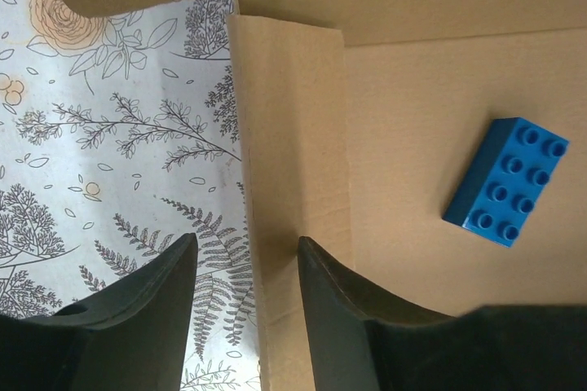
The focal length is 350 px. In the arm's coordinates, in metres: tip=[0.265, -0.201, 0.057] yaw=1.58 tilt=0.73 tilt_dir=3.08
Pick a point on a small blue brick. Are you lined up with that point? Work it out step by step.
Small blue brick: pixel (520, 152)
Where the gripper would land if it went straight down: (249, 243)
Gap right in the image: about 0.142 m
Gap up in the image: about 0.039 m
Image right, in the arm's axes = (cos(yaw), sin(yaw)) = (cos(1.58), sin(1.58)) = (-0.009, 1.000)
Image up, in the arm's axes = (-sin(yaw), cos(yaw)) = (-1.000, -0.009)
Move = gap right * image right + gap up * image up = 0.142 * (-0.009, 1.000) + 0.039 * (-1.000, -0.009) = (-0.040, 0.142) m
New position = tip + move = (0.265, -0.201) + (-0.040, 0.142) = (0.225, -0.059) m
Distance to move = sqrt((-0.040)^2 + 0.142^2) = 0.148 m
Lined up (within 0.02 m)? 0.148 >= 0.02, so no
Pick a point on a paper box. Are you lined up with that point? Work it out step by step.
Paper box: pixel (371, 95)
Where the gripper would land if it went straight down: (249, 243)
Gap right in the image: about 0.069 m
Gap up in the image: about 0.069 m
Image right, in the arm's axes = (cos(yaw), sin(yaw)) = (cos(1.58), sin(1.58)) = (-0.009, 1.000)
Image up, in the arm's axes = (-sin(yaw), cos(yaw)) = (-1.000, -0.009)
Move = gap right * image right + gap up * image up = 0.069 * (-0.009, 1.000) + 0.069 * (-1.000, -0.009) = (-0.070, 0.068) m
New position = tip + move = (0.265, -0.201) + (-0.070, 0.068) = (0.195, -0.133) m
Distance to move = sqrt((-0.070)^2 + 0.068^2) = 0.098 m
Lined up (within 0.02 m)? 0.098 >= 0.02, so no
